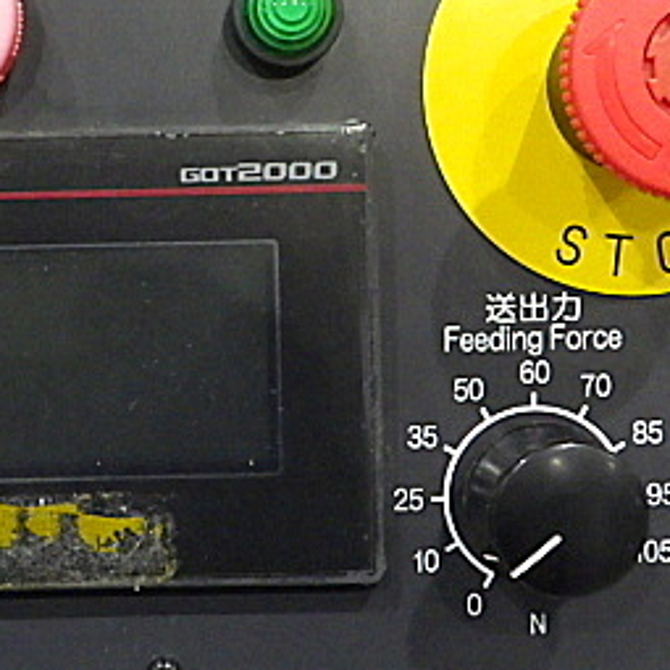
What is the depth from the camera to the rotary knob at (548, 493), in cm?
22.0
